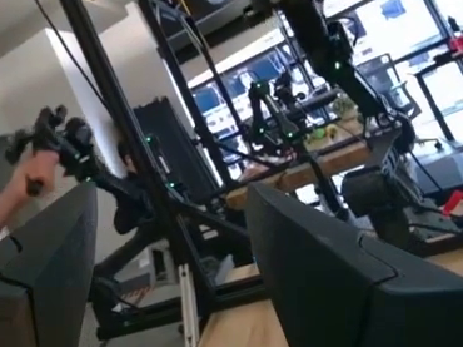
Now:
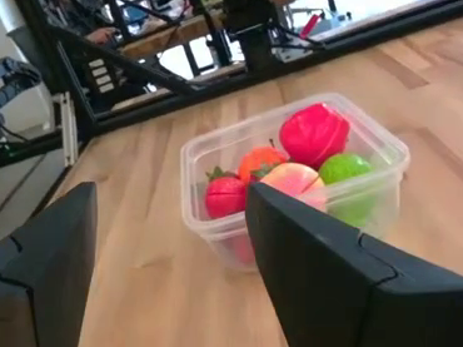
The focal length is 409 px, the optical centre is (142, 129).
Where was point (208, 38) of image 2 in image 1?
[316, 185]
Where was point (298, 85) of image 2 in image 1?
hidden
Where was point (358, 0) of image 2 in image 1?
out of view
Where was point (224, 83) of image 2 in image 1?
hidden
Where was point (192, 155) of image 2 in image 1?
out of view
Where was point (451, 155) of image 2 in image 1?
out of view
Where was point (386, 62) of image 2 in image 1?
out of view
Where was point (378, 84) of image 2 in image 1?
out of view
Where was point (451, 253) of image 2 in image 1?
out of view
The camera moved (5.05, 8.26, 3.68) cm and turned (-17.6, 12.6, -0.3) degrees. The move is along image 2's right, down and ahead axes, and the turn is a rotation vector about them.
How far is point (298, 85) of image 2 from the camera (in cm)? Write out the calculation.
In image 1: hidden, so can't triangulate
Depth by eye ≈ 64.0 cm
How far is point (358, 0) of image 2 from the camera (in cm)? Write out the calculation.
In image 1: out of view, so can't triangulate
Depth by eye ≈ 400.6 cm
